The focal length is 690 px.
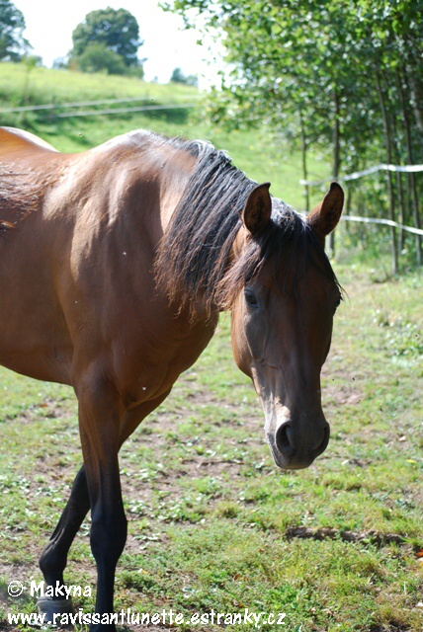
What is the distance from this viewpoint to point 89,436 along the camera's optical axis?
3.01 meters

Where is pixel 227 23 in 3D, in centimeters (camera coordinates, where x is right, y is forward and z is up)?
(23, 985, 421)

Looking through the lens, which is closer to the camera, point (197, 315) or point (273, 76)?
point (197, 315)

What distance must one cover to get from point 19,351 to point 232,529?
159 cm

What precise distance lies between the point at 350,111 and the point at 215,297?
10939 mm

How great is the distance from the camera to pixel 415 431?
5.36 meters

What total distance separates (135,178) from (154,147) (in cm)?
25

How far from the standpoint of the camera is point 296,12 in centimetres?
768

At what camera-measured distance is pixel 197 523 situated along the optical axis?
409 centimetres

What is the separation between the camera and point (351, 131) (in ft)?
43.3

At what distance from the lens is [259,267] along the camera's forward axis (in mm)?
2432

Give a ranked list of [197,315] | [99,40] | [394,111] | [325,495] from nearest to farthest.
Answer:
[197,315] → [325,495] → [394,111] → [99,40]

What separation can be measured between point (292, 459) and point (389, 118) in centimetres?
1057

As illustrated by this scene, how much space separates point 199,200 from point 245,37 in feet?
28.3

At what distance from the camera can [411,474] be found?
15.2 ft

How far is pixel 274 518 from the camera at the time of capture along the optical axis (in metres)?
4.07

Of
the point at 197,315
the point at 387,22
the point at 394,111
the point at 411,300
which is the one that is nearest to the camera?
the point at 197,315

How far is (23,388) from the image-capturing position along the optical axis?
655 cm

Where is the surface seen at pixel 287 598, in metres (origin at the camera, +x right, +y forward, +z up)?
(0.36, 3.27, -1.35)

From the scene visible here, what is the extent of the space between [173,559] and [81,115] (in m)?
21.4

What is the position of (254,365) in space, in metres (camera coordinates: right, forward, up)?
(0.16, 2.50, -0.18)

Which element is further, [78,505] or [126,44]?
[126,44]

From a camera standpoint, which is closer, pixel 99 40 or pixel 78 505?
pixel 78 505
